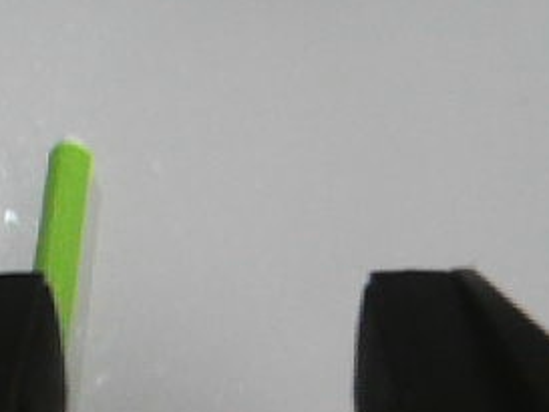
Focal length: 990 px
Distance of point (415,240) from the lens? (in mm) 377mm.
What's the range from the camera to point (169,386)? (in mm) 339mm.
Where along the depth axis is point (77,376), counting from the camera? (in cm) 33.7cm.
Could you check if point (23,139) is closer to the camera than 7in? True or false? False.
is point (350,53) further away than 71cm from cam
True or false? False.
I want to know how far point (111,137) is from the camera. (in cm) 39.0cm.
